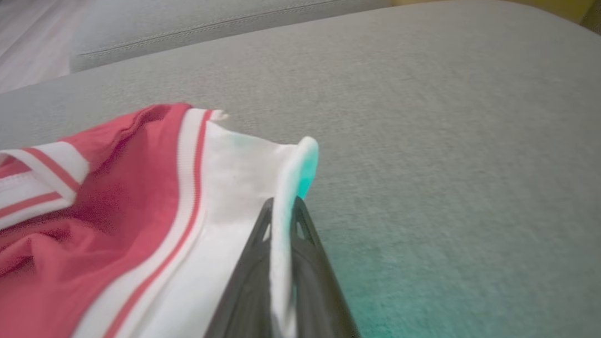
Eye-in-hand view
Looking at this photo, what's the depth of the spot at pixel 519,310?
Looks like 10 centimeters.
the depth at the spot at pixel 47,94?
23 centimeters or so.
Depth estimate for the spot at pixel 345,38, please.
It's about 25 centimeters away.
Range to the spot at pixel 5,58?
About 127 centimeters.
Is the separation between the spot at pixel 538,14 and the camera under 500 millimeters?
Yes
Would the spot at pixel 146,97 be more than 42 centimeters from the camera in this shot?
No
